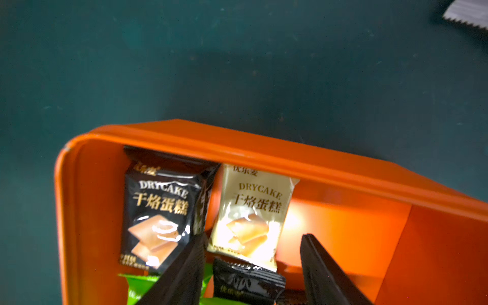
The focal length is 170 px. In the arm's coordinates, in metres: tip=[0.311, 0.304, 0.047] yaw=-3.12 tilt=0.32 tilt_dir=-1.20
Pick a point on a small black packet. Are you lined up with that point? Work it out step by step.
Small black packet: pixel (245, 282)
Going straight down, the gripper lands at: (249, 229)
Offset right in the image ≈ -0.002 m
Offset up in the image ≈ -0.038 m
Image right, in the arm's axes = (cos(yaw), sin(yaw)) = (cos(-3.12), sin(-3.12)) = (-1.000, -0.022)
Image up, in the arm's axes = (-sin(yaw), cos(yaw)) = (0.022, -1.000)
Move = offset right * image right + offset up * image up = -0.002 * (-1.000, -0.022) + (-0.038) * (0.022, -1.000) = (0.001, 0.038) m
Goal = tip + move = (0.311, 0.304) + (0.001, 0.038) = (0.312, 0.342) m
Length of the move = sqrt(0.001^2 + 0.038^2) = 0.038 m
Lined up (within 0.02 m)? 0.038 >= 0.02, so no
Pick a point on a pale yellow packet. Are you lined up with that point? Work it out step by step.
Pale yellow packet: pixel (253, 210)
Going straight down, the gripper lands at: (249, 229)
Offset right in the image ≈ 0.002 m
Offset up in the image ≈ 0.012 m
Image right, in the arm's axes = (cos(yaw), sin(yaw)) = (cos(-3.12), sin(-3.12)) = (-1.000, -0.022)
Image up, in the arm's axes = (-sin(yaw), cos(yaw)) = (0.022, -1.000)
Move = offset right * image right + offset up * image up = 0.002 * (-1.000, -0.022) + 0.012 * (0.022, -1.000) = (-0.002, -0.012) m
Goal = tip + move = (0.311, 0.304) + (-0.002, -0.012) = (0.309, 0.292) m
Length of the move = sqrt((-0.002)^2 + (-0.012)^2) = 0.012 m
Lined up (within 0.02 m)? 0.012 < 0.02, so yes
